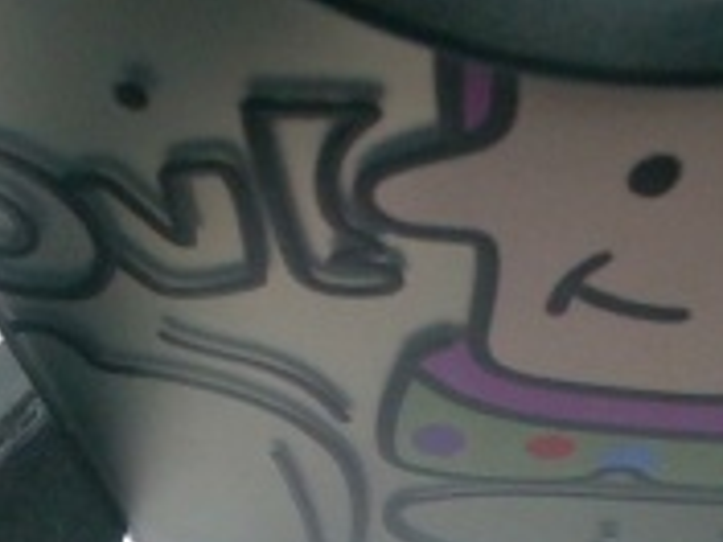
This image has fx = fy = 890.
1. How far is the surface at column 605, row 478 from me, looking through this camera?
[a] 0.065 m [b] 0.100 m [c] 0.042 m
a
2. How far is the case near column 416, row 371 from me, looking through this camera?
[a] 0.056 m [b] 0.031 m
a
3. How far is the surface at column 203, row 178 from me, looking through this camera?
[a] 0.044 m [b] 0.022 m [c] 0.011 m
a
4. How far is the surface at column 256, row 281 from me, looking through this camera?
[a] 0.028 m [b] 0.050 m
b
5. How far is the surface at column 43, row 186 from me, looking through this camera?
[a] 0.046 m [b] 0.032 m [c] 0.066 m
a
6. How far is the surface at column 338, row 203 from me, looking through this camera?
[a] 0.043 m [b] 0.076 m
a
